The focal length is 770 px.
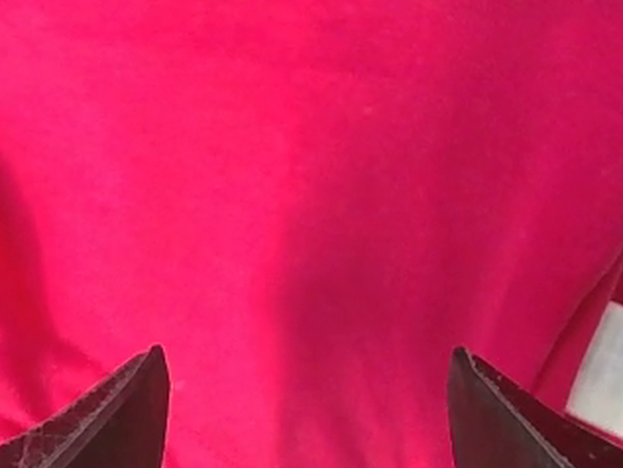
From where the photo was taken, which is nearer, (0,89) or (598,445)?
(598,445)

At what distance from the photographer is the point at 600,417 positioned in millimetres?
161

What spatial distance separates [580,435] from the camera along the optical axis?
0.100 m

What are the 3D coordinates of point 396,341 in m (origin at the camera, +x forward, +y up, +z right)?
(0.173, -0.024, 0.019)

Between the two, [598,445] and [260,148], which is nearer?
[598,445]

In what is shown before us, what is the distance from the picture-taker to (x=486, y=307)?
167 millimetres

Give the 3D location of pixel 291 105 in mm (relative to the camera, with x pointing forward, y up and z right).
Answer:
(166, 27, -4)

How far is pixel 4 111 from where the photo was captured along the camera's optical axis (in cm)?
17.6

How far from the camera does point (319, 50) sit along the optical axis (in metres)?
0.163

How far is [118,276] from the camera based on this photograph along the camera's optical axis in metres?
0.177

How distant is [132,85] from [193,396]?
0.073 m

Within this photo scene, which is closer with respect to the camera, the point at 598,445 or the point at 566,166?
the point at 598,445

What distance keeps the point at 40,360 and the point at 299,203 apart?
74mm

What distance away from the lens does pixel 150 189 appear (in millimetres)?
173

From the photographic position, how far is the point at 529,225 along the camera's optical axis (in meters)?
0.162

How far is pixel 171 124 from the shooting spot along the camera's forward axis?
0.171m

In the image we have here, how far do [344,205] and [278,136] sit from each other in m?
0.021

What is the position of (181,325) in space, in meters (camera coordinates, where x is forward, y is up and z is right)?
(0.178, -0.021, -0.030)

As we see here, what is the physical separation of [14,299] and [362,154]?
0.089m

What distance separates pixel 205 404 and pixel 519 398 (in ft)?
0.287

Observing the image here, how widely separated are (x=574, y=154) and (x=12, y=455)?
11.9 centimetres

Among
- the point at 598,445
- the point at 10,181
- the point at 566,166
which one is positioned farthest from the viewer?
the point at 10,181

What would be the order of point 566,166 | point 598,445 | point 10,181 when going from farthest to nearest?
1. point 10,181
2. point 566,166
3. point 598,445
